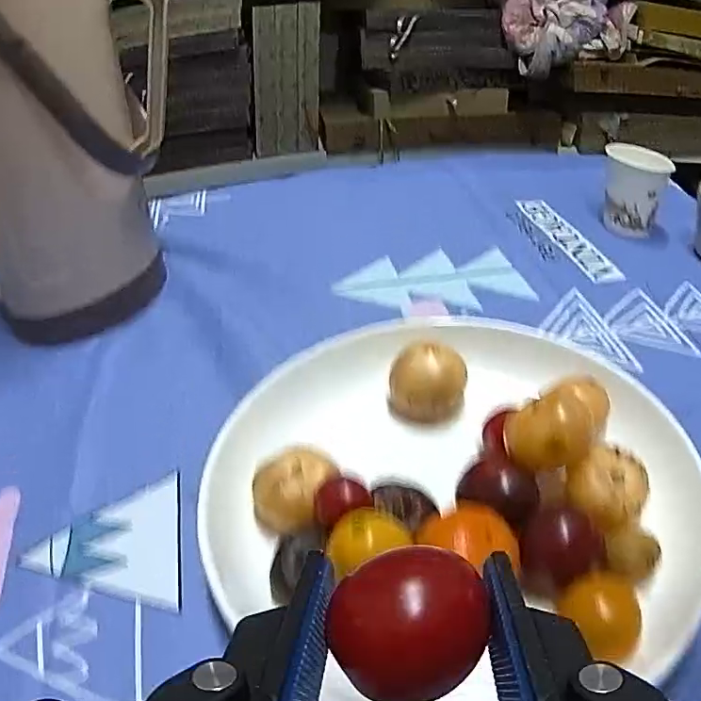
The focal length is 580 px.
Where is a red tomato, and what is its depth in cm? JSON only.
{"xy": [409, 626], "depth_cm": 9.8}
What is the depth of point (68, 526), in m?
0.29
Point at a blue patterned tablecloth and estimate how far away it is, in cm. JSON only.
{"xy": [30, 440], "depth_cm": 33.9}
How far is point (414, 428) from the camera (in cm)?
33.8
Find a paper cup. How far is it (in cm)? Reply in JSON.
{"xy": [635, 190], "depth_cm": 51.3}
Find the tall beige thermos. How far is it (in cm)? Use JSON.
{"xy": [54, 138], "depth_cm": 31.8}
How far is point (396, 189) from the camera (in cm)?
61.4
